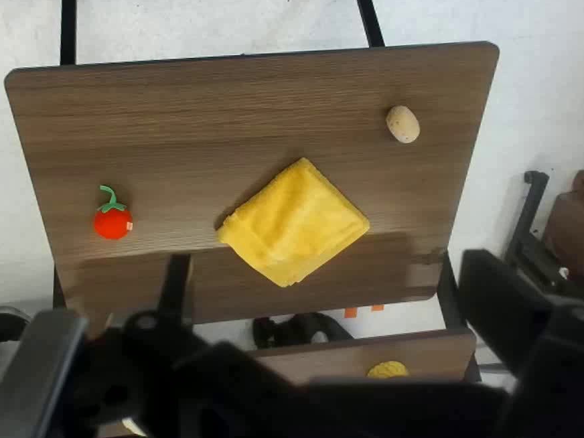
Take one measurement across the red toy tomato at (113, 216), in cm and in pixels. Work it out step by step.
Actual size ≈ 7.1 cm
Edges: (113, 189), (113, 239)
Size in the image = 239 - 189 = 50 px
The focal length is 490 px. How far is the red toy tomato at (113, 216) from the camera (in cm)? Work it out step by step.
Depth = focal length × actual size / size in the image = 490 × 7.1 / 50 = 69.6 cm
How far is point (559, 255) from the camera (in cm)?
165.6
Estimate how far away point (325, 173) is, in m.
0.71
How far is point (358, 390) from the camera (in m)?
0.09
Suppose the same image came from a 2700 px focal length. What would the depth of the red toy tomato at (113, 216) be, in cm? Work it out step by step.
Depth = focal length × actual size / size in the image = 2700 × 7.1 / 50 = 383.4 cm
